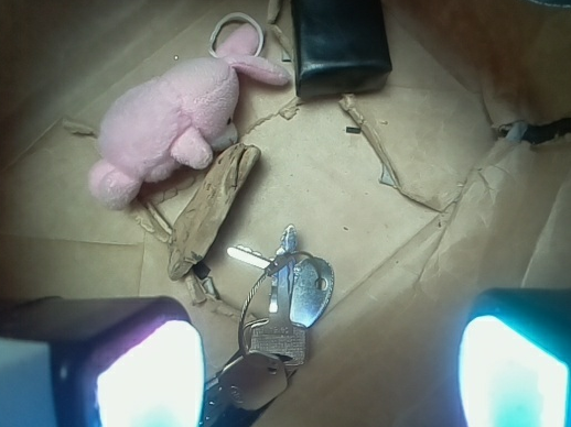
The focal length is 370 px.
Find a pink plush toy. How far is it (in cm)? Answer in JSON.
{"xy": [171, 122], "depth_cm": 14.4}
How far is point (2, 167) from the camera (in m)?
0.163
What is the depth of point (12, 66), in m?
0.150
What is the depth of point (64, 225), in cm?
16.4
